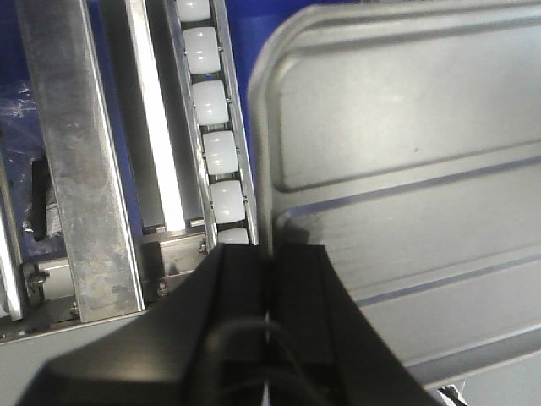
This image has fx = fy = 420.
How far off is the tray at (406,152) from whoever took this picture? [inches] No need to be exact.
I'd say 5 inches.
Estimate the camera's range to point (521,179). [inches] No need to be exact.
It's roughly 6 inches from the lens.
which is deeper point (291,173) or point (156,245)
That's point (156,245).
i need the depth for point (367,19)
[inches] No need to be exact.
Somewhere near 4 inches.
